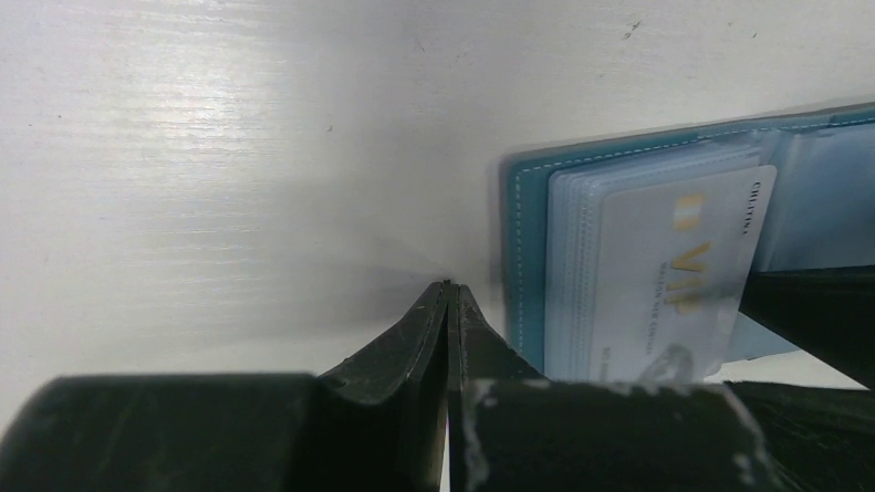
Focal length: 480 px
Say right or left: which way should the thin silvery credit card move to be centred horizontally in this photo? left
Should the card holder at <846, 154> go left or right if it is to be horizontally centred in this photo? left
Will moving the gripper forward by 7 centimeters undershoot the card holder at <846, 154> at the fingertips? No
